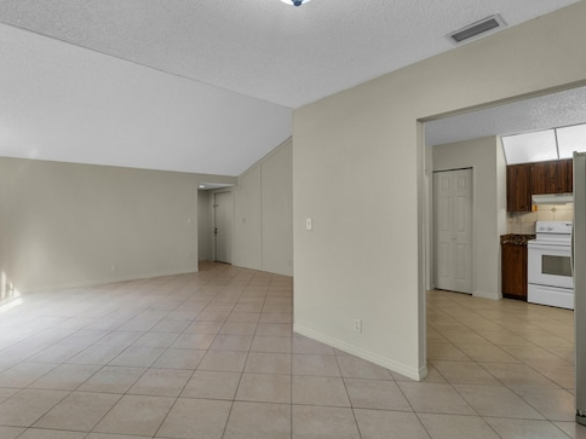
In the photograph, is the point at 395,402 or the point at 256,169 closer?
the point at 395,402

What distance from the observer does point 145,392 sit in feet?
7.45

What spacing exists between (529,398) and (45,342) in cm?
422

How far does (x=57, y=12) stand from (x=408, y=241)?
2.80m

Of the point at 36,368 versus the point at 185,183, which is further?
the point at 185,183

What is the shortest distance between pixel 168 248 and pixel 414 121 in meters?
5.78

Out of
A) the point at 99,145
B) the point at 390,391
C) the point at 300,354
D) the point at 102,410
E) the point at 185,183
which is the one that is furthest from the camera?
the point at 185,183

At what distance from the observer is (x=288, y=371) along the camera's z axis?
8.80 ft

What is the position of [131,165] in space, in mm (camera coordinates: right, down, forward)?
(-3226, -1082, 6087)

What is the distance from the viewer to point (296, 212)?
3600 mm

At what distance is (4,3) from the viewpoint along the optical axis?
1.60 meters

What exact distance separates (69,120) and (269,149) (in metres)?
3.94

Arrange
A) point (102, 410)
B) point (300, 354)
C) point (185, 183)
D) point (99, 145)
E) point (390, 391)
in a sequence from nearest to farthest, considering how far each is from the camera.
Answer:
1. point (102, 410)
2. point (390, 391)
3. point (300, 354)
4. point (99, 145)
5. point (185, 183)

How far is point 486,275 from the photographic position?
535 centimetres

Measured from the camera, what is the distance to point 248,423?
1.99m

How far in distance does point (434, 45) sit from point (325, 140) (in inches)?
47.3

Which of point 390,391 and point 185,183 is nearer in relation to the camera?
point 390,391

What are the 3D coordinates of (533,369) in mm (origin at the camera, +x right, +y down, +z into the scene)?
(1958, 1243, 2936)

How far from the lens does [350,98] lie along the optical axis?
120 inches

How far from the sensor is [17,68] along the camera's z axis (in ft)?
9.92

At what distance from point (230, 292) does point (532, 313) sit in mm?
4209

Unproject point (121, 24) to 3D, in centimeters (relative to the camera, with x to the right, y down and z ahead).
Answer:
(-105, -119, 187)

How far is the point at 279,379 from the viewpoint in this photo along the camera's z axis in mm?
2556
